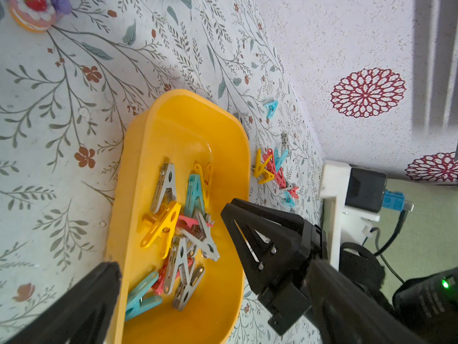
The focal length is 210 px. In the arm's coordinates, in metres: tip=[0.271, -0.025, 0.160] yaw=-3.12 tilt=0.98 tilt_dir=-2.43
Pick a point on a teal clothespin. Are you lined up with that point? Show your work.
Teal clothespin: pixel (138, 303)
Spot straight below the gripper: (90, 222)
Error right in the image ≈ 0.043 m
Error up in the image ≈ -0.082 m
Image right, in the arm's axes = (cos(yaw), sin(yaw)) = (cos(-3.12), sin(-3.12)) = (-1.000, -0.022)
Image up, in the arm's axes = (-sin(yaw), cos(yaw)) = (0.022, -1.000)
Move = error right · image right + error up · image up = 0.043 · (-1.000, -0.022) + (-0.082) · (0.022, -1.000) = (-0.045, 0.081) m
Goal = tip + move = (0.271, -0.025) + (-0.045, 0.081) = (0.226, 0.056) m
Distance to move = √((-0.045)² + 0.081²) = 0.093 m
Lined up (within 0.02 m)? 0.093 ≥ 0.02, so no
